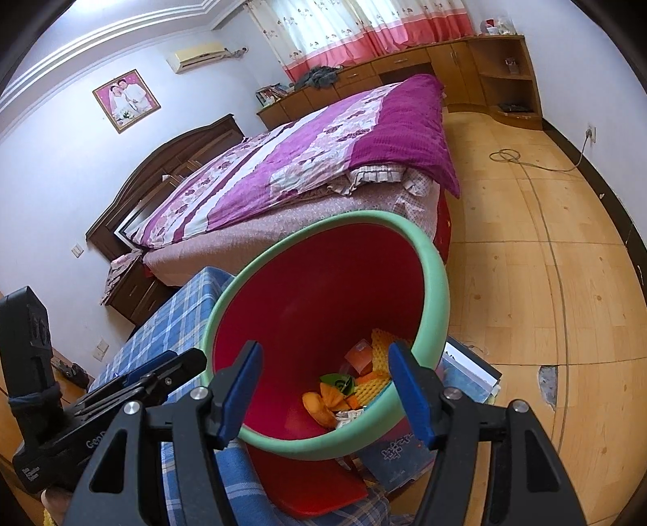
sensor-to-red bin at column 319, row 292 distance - 33.2 cm
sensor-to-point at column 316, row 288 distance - 32.9 cm
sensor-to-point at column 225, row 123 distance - 244.7 cm
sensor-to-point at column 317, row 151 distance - 73.8 cm
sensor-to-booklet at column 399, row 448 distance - 27.9 cm
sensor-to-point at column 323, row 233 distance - 29.0 cm
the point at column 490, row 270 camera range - 74.4 cm
